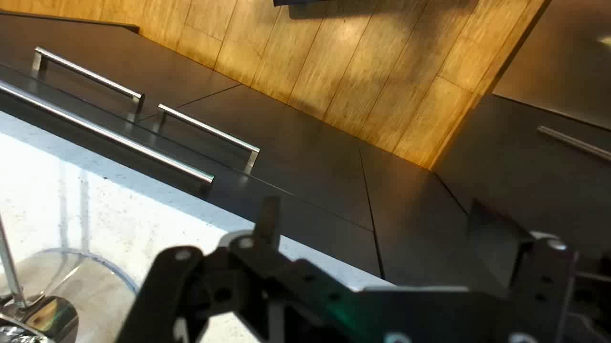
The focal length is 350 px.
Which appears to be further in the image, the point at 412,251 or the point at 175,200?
the point at 412,251

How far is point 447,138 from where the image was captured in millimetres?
1286

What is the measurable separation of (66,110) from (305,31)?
952mm

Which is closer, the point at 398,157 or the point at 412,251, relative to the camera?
the point at 412,251

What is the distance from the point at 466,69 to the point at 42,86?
1188 mm

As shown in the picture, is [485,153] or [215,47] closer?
[485,153]

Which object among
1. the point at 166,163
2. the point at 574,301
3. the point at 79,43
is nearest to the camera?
the point at 574,301

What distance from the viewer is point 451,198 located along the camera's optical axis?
40.47 inches

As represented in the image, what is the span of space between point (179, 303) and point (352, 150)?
3.261ft

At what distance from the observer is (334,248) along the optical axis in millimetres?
460

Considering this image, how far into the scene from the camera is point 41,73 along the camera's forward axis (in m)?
0.571

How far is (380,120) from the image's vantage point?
4.255 ft

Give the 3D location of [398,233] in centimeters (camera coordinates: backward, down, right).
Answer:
(-60.9, 10.6, 15.8)

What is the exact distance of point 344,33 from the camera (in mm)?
1210

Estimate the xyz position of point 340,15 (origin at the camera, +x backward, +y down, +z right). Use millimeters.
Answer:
(-1191, -536, 110)

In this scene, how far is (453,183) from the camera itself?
1.093m

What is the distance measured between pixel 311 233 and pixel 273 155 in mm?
267

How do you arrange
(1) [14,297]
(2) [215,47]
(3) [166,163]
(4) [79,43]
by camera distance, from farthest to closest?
(2) [215,47]
(4) [79,43]
(3) [166,163]
(1) [14,297]

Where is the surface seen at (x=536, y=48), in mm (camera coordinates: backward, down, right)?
(-1009, -358, 659)

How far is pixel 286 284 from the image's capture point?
0.288 ft

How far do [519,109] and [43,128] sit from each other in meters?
1.014

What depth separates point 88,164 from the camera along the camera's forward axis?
1.120 ft

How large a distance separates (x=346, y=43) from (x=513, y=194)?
75.1 centimetres
